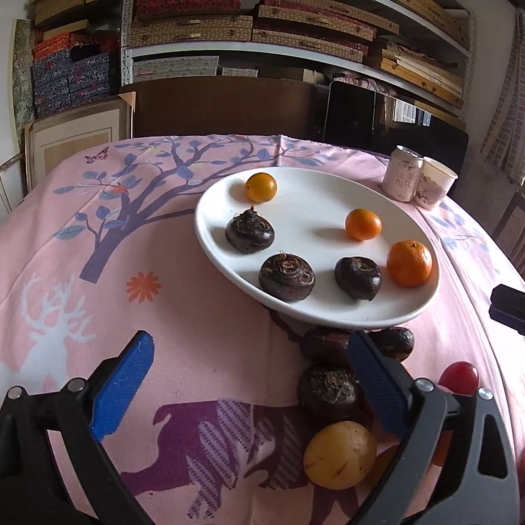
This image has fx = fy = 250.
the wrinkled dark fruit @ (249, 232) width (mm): 39
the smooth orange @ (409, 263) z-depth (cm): 18.7
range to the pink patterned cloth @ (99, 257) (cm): 21.5
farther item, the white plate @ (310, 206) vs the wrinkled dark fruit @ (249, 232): white plate
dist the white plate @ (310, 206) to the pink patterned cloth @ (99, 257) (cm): 25.0
